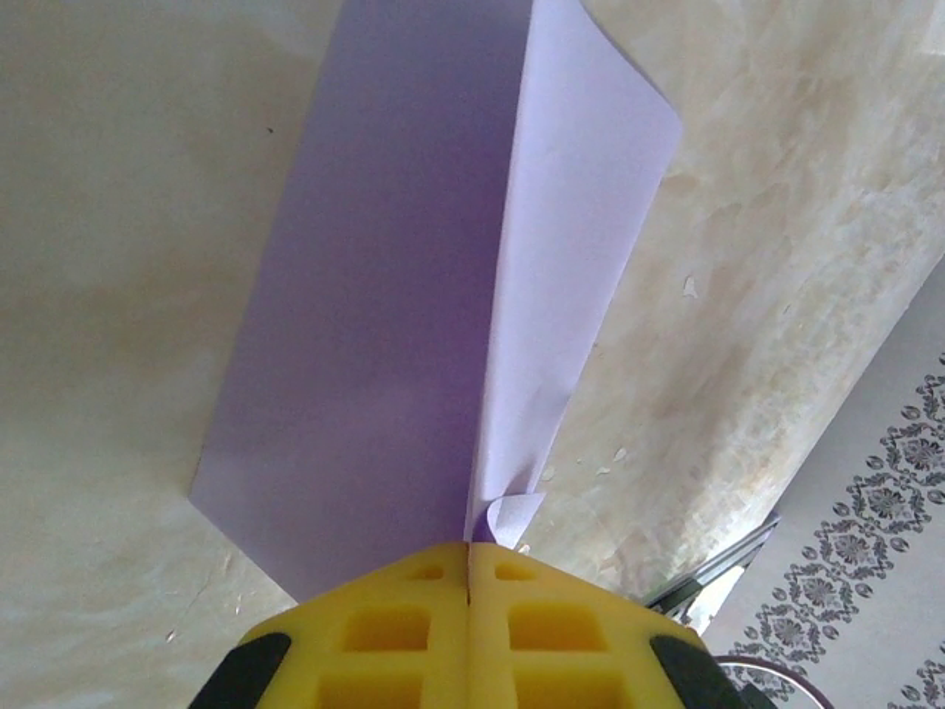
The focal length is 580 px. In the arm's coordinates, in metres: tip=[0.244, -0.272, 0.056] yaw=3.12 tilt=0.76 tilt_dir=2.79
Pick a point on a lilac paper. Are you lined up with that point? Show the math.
Lilac paper: at (340, 466)
Spot straight below the gripper: (345, 445)
Gap right in the image ≈ -0.002 m
Gap up in the image ≈ -0.004 m
Image right, in the arm's axes = (cos(yaw), sin(yaw)) = (cos(3.12), sin(3.12)) = (-1.000, 0.022)
Image up, in the arm's axes = (-sin(yaw), cos(yaw)) = (-0.022, -1.000)
Move = gap right × image right + gap up × image up = -0.002 × (-1.000, 0.022) + (-0.004) × (-0.022, -1.000) = (0.002, 0.004) m
New position = tip + move = (0.244, -0.272) + (0.002, 0.004) = (0.246, -0.268) m
Length of the move = √(0.002² + 0.004²) = 0.004 m
Lined up (within 0.02 m)? 0.004 < 0.02, so yes
